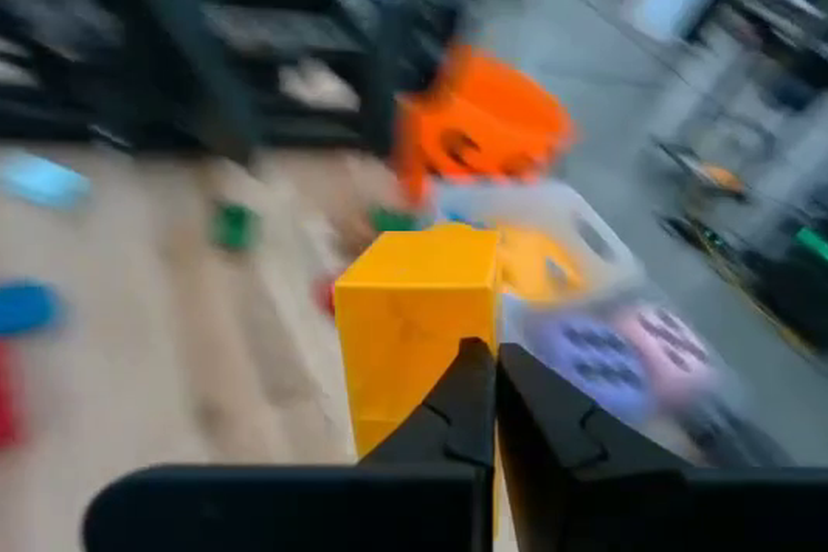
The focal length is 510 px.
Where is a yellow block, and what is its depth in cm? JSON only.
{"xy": [417, 289], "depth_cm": 9.8}
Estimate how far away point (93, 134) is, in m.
0.434
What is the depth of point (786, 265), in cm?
257.0
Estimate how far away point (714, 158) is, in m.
3.448
